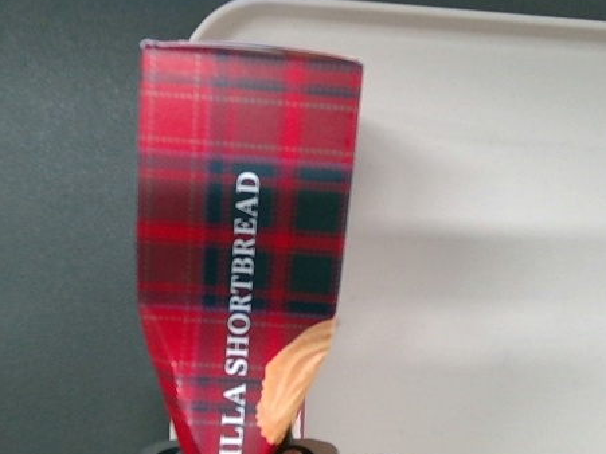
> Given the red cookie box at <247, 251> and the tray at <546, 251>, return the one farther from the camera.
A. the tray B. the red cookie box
A. the tray
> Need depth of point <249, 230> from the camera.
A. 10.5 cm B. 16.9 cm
A. 10.5 cm
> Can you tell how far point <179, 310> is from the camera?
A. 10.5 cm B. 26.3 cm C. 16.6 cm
A. 10.5 cm
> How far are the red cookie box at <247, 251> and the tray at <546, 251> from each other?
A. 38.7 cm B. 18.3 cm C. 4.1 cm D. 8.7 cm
B. 18.3 cm
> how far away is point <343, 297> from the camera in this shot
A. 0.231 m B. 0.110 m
A. 0.231 m
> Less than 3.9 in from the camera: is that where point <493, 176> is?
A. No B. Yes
A. No
